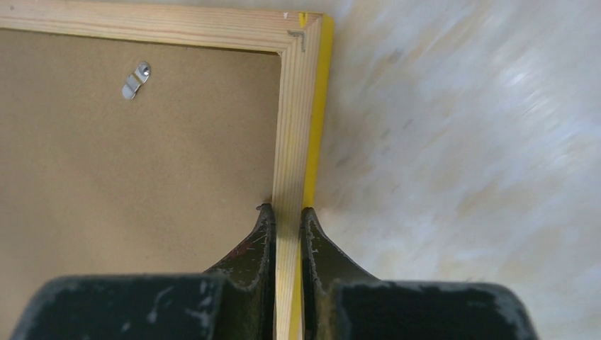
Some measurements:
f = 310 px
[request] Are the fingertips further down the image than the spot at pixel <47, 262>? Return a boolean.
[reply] False.
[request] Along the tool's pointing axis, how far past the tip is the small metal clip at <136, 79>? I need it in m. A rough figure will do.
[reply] About 0.06 m along the axis.
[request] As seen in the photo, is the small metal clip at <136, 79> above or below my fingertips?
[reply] In the photo, the small metal clip at <136, 79> is above the fingertips.
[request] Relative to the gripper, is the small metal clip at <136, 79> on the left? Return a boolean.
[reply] True
